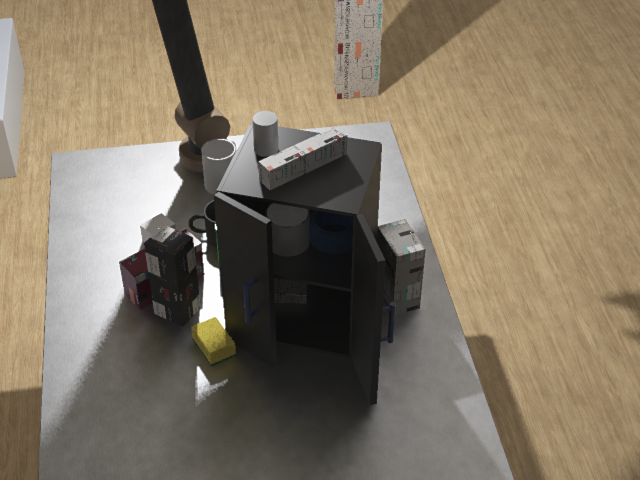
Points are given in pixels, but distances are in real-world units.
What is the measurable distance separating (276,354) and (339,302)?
0.688 ft

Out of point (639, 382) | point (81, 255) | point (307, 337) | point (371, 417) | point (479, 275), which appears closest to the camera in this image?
point (371, 417)

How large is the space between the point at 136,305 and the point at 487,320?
117.8 cm

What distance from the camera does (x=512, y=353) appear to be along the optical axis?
9.687 ft

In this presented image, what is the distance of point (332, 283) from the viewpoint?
79.72 inches

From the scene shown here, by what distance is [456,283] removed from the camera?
315.3 cm

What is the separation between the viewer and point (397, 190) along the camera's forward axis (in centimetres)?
253.2

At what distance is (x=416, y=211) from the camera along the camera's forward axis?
8.126ft

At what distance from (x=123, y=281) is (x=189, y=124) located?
454mm

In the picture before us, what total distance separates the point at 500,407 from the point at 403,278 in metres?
0.805

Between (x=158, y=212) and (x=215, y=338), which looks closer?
(x=215, y=338)

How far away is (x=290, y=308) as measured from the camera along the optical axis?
88.09 inches

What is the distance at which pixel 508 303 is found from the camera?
3093mm

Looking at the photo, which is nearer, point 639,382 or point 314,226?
point 314,226

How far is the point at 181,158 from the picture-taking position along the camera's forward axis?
2582 mm

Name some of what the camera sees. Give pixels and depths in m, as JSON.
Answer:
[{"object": "mug", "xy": [216, 161], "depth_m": 2.447}]

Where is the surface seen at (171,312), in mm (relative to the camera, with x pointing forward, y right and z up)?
(2198, -306, -149)

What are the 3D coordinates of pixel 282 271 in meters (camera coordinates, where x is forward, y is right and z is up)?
(2.048, -0.072, -0.060)
